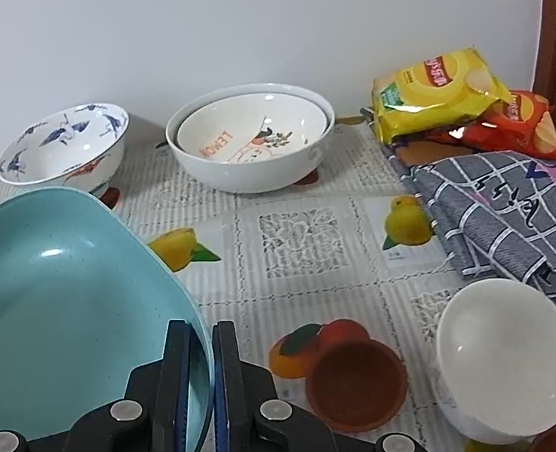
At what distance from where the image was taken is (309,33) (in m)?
0.494

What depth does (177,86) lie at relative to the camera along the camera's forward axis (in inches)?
20.13

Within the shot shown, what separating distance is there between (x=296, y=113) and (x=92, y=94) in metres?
0.284

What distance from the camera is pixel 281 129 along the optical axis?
0.515m

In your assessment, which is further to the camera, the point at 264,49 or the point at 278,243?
the point at 264,49

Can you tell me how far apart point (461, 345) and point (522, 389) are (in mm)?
74

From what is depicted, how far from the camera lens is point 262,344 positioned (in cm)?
31.1

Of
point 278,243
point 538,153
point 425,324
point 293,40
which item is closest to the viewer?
point 425,324

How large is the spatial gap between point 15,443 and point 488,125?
541 millimetres

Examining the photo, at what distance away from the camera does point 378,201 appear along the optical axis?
0.420 meters

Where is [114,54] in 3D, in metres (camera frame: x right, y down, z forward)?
(-0.209, -0.233, 0.462)

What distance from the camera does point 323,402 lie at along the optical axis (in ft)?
0.834

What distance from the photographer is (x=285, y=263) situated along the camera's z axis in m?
0.373

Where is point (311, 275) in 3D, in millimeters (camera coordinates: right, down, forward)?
(31, 45, 360)

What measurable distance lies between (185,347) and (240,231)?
0.304m

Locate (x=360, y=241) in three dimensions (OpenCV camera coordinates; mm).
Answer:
(83, 15, 389)

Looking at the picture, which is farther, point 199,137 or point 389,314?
point 199,137

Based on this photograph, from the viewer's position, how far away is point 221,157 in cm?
48.7

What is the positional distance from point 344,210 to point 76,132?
1.242 feet

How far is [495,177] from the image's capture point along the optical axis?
38.5 cm

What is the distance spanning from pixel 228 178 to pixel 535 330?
321mm

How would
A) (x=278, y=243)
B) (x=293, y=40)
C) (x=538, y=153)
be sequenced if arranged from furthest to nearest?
(x=293, y=40) → (x=538, y=153) → (x=278, y=243)
